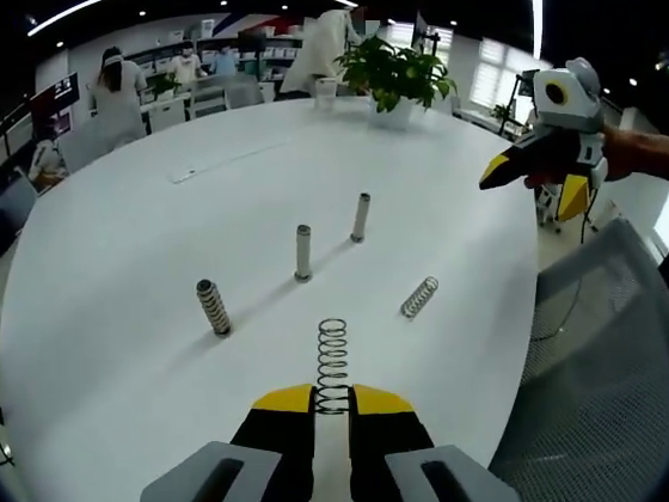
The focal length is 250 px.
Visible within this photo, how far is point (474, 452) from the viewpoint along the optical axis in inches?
4.80

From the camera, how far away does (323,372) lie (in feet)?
0.564

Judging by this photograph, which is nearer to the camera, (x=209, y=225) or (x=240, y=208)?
(x=209, y=225)

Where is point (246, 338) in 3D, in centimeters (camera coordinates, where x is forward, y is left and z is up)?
(18.7, 7.1, -7.0)

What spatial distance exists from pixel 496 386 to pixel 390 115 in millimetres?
795

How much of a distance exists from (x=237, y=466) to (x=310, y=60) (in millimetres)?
1731

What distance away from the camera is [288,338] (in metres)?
0.191

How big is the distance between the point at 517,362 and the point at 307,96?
5.544ft

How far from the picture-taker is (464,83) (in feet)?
12.497

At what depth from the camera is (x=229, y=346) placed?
0.180m

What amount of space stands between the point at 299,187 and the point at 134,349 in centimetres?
31.2

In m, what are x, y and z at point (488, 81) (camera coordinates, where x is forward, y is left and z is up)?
(3.496, -3.003, 3.449)

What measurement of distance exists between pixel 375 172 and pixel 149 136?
84.8 cm

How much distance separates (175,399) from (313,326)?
13.0 centimetres

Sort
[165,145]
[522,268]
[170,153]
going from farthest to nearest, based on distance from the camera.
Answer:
1. [165,145]
2. [170,153]
3. [522,268]

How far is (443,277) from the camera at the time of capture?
10.23 inches

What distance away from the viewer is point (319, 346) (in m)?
0.184

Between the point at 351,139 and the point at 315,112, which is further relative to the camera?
the point at 315,112

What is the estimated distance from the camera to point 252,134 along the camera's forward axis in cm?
60.4

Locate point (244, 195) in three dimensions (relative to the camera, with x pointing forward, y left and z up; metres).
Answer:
(0.352, 0.133, 0.084)

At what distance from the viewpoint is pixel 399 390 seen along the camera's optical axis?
0.164m

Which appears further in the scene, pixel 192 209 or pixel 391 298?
pixel 192 209

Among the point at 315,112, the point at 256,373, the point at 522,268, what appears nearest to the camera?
the point at 256,373
